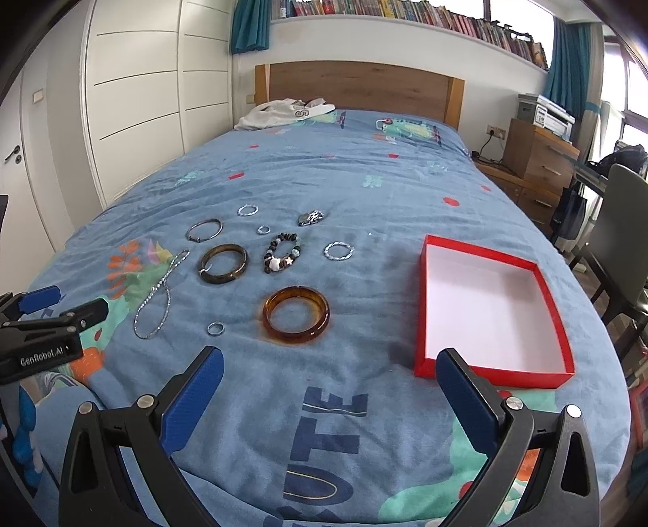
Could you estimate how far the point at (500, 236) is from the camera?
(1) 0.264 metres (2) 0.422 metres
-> (2) 0.422 metres
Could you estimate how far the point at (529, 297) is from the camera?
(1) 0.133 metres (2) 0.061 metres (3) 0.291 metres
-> (3) 0.291 metres
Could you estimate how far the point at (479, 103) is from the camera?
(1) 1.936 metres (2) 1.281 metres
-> (2) 1.281 metres
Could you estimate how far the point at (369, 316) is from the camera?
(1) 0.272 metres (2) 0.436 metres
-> (1) 0.272 metres
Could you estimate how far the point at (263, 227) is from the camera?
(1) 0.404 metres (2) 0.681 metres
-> (1) 0.404 metres
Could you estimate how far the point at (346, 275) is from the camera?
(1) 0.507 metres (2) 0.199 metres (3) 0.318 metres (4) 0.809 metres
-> (3) 0.318 metres
